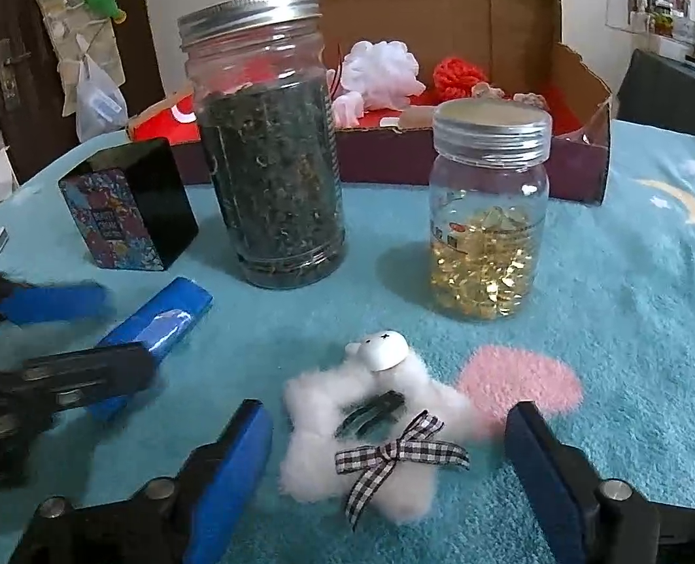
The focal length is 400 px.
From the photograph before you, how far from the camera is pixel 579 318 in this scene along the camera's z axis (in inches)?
5.75

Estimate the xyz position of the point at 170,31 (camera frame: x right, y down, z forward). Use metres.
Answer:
(-0.781, -1.075, 1.372)

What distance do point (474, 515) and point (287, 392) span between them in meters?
0.072

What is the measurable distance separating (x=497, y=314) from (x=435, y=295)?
28 mm

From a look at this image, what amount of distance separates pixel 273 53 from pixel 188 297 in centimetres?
11.0

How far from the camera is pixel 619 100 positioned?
1.006 meters

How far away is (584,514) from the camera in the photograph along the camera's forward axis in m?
0.057

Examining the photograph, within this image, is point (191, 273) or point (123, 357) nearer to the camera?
point (123, 357)

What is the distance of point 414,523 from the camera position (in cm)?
9.7

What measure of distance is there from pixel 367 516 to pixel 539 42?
465 millimetres

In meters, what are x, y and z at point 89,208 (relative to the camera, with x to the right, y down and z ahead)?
(-0.153, -0.045, 0.201)

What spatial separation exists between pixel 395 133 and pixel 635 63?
1201 mm

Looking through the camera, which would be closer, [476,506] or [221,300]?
[476,506]

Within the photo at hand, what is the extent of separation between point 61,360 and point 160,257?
0.357ft

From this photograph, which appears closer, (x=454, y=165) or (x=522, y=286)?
(x=454, y=165)

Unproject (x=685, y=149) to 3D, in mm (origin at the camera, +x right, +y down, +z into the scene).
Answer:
(339, -143, 288)

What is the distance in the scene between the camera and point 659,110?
2.369 ft

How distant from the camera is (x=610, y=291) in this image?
0.155 m

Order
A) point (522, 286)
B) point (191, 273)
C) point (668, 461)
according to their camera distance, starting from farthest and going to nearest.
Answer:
point (191, 273) → point (522, 286) → point (668, 461)

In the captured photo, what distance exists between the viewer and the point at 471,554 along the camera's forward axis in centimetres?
8.6

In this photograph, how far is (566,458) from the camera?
75 mm

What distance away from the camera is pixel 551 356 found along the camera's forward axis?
13.4 centimetres

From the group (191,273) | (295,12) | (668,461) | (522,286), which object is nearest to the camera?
(668,461)
